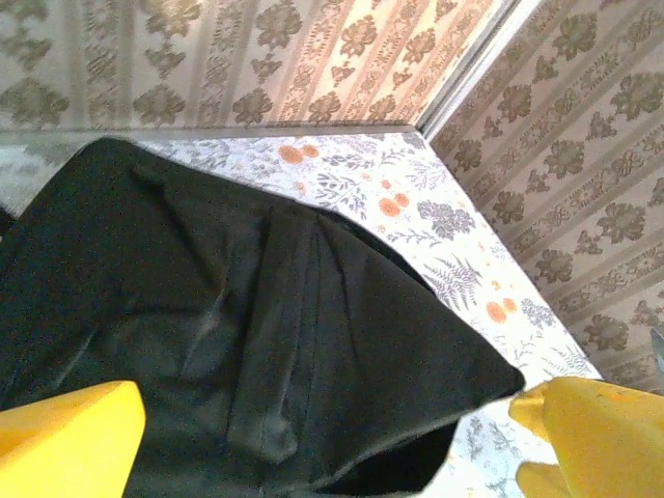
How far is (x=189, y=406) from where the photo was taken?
267 millimetres

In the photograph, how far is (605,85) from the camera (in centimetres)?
62.8

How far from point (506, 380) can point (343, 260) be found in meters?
0.17

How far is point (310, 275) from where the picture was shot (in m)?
0.36

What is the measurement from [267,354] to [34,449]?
0.23 meters

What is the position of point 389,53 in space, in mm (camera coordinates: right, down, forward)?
(91, -330, 676)

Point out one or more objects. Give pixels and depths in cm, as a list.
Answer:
- black fabric (259,322): 30.5 cm

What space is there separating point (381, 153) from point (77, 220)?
0.55m

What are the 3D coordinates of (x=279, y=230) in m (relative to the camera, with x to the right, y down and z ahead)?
(-0.052, -0.017, 0.377)

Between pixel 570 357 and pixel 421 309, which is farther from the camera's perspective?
pixel 570 357

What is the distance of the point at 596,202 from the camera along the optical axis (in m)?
0.67

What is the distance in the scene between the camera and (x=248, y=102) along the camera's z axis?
2.033 feet

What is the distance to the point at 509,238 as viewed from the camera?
2.648 feet

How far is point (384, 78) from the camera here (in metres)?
0.72

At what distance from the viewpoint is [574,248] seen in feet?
2.33

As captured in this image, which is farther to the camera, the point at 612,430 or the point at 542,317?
the point at 542,317

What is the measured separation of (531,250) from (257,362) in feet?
2.16

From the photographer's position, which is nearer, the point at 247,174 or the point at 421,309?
the point at 421,309
